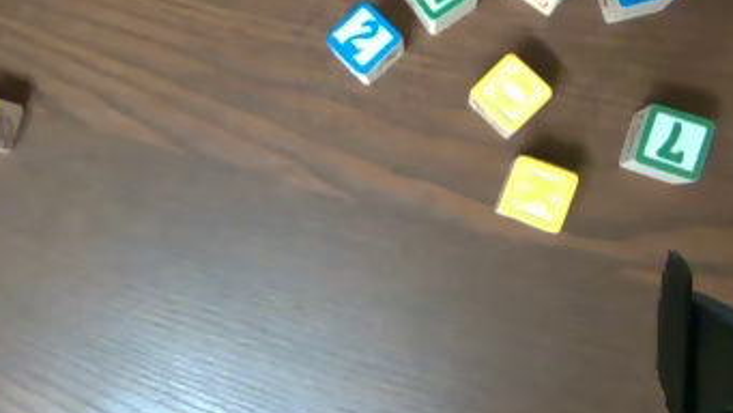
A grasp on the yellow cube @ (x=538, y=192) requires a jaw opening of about 30 mm.
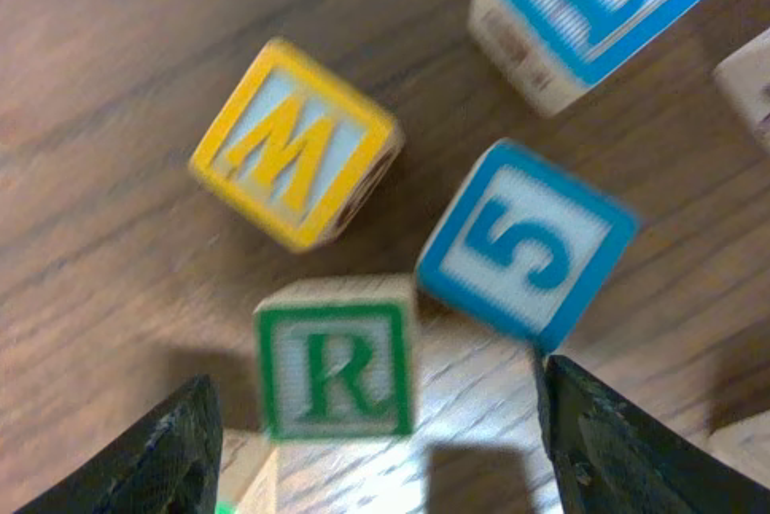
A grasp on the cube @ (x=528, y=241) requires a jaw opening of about 30 mm.
